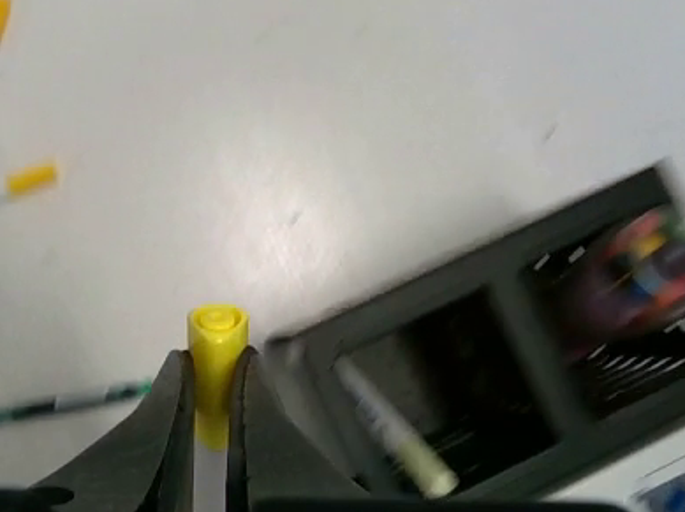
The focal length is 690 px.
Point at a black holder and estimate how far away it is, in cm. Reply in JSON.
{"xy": [458, 345], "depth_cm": 35.9}
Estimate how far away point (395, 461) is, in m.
0.30
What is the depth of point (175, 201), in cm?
42.7
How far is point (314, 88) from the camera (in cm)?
43.9
